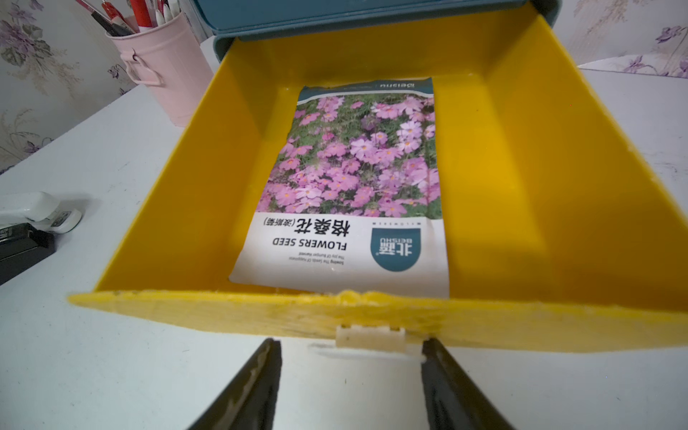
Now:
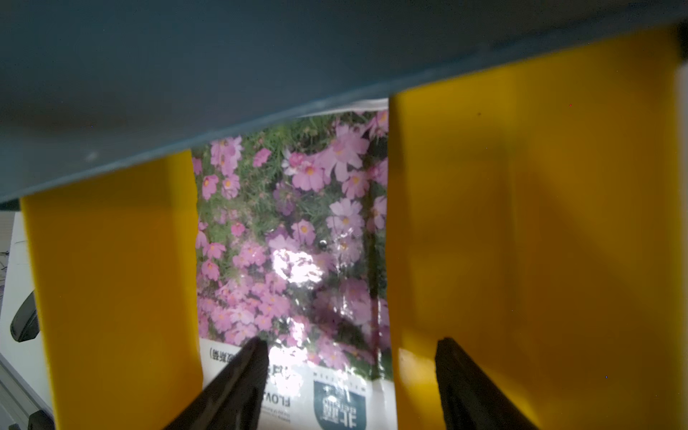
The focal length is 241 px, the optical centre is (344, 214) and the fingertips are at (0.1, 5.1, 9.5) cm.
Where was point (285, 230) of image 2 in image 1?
[365, 137]
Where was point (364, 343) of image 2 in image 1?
[420, 193]
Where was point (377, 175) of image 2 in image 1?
[428, 118]
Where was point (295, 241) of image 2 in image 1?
[372, 142]
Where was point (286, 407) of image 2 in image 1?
[342, 251]
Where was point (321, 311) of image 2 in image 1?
[385, 181]
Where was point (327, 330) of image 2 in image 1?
[388, 192]
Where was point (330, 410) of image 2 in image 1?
[387, 245]
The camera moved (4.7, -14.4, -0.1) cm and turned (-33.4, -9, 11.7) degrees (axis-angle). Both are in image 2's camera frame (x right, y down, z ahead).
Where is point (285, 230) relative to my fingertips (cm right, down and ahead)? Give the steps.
In image 1: (365, 137)
Lens distortion: small
With the camera's turn undone = (365, 137) rotated by (33.4, 9, -11.7) degrees = (381, -101)
Parallax in y = -101 - 230 = -331 px
Pixels from centre = -101 - 214 = -315 px
Depth = (focal length * move down - pixels from centre * move ahead) / parallax = (241 * (-14.4) - (-315) * (-0.1)) / (-331) = (-3470.4 - 31.5) / (-331) = -3501.9 / (-331) = 10.6 cm
Right of the camera = (x - centre x) * depth / focal length = (285 - 344) * 10.6 / 241 = -2.6 cm
Down from the camera = (y - centre y) * depth / focal length = (230 - 214) * 10.6 / 241 = 0.7 cm
From the fingertips = (right, down, depth) - fingertips = (-2.6, 0.7, 10.6) - (0.1, 5.1, 9.5) = (-2.7, -4.4, 1.1) cm
Would closing now pinch that exact spot? no
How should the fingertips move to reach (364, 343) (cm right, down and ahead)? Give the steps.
In image 1: (420, 193)
Lens distortion: small
With the camera's turn undone = (420, 193) rotated by (33.4, 9, -11.7) degrees = (470, -15)
Parallax in y = -15 - 343 = -358 px
Pixels from centre = -15 - 214 = -229 px
Depth = (focal length * move down - pixels from centre * move ahead) / parallax = (241 * (-14.4) - (-229) * (-0.1)) / (-358) = (-3470.4 - 22.9) / (-358) = -3493.3 / (-358) = 9.8 cm
Right of the camera ≈ 0.8 cm
Down from the camera ≈ 4.9 cm
From the fingertips = (right, down, depth) - fingertips = (0.8, 4.9, 9.8) - (0.1, 5.1, 9.5) = (0.7, -0.2, 0.3) cm
Would closing now pinch that exact spot? yes
